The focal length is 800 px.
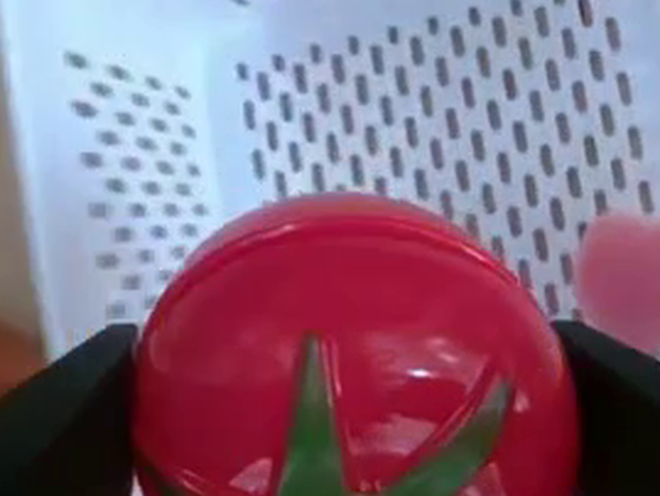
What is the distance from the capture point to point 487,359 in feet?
0.279

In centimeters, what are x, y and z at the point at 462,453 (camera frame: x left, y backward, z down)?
(-1.4, -8.5, 2.1)

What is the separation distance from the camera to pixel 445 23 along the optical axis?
213mm

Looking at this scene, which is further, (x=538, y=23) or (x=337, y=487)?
(x=538, y=23)

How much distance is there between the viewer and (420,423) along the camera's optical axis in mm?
83

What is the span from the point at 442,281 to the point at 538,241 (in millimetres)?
131

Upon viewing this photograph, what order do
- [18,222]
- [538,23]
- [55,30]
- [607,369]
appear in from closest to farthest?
[607,369] < [55,30] < [538,23] < [18,222]

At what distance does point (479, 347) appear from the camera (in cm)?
8.5

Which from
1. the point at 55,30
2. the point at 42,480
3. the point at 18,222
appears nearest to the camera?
the point at 42,480

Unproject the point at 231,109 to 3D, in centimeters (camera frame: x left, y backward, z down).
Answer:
(2.8, -22.6, -4.0)

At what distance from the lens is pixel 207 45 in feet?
0.735

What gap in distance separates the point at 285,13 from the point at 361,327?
156 mm

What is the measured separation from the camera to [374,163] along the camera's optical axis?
0.218 m

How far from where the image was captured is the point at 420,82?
0.706ft

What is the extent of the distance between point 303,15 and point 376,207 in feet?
0.454

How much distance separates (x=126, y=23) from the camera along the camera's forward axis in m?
0.185

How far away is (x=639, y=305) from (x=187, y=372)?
0.133 metres

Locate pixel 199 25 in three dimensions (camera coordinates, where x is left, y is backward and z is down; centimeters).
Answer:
(3.6, -21.7, -6.1)

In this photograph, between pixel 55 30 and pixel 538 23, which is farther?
pixel 538 23

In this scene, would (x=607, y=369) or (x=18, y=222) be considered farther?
(x=18, y=222)

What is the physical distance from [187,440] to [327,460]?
16 millimetres

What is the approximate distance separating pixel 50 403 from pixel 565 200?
160 mm

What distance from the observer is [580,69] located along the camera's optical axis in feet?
0.677
